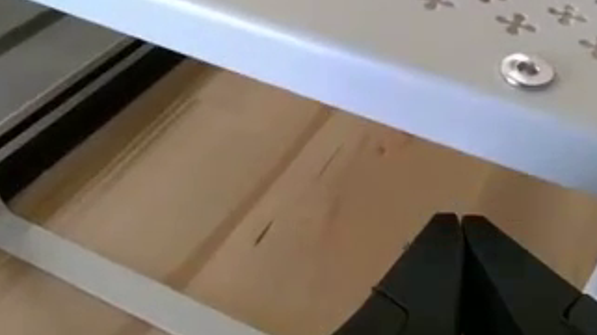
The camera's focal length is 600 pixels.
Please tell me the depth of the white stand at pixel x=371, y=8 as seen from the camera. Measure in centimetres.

The camera is 11 cm from the white stand at pixel x=371, y=8.

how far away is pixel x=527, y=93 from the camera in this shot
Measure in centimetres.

Its depth is about 9 cm.

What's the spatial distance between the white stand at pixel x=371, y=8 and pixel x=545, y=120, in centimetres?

Straight line: 4 cm.

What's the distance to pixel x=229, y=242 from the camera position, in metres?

Estimated at 0.27 m.

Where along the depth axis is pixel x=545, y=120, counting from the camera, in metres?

About 0.09 m from the camera.

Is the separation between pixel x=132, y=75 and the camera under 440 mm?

Yes

